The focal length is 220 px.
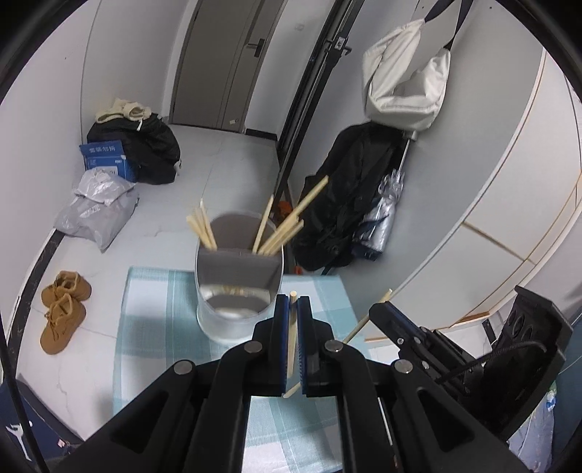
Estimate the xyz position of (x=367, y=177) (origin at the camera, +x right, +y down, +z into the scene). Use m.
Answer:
(0.174, -0.160, 0.471)

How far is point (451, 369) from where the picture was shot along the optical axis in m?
0.14

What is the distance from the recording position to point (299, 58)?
5.377 feet

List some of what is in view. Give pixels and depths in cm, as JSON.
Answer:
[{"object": "checkered table", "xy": [152, 328], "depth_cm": 29.4}]

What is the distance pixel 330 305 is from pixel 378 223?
214 millimetres

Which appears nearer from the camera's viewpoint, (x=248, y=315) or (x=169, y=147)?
(x=248, y=315)

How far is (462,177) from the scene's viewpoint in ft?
1.05

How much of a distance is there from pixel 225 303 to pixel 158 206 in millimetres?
1068

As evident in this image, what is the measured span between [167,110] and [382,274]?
8.314 feet

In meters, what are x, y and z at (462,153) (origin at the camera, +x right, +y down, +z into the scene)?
(0.336, -0.185, 0.313)

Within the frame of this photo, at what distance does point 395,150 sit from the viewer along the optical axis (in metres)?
0.45

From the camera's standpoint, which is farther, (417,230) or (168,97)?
(168,97)

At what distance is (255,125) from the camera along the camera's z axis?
2.18 m

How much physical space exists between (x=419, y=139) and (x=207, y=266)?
20.71 inches

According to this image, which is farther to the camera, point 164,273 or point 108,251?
point 108,251

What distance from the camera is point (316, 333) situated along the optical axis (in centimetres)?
9.0

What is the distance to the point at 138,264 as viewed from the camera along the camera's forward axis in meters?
0.80

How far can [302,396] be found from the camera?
0.976 feet
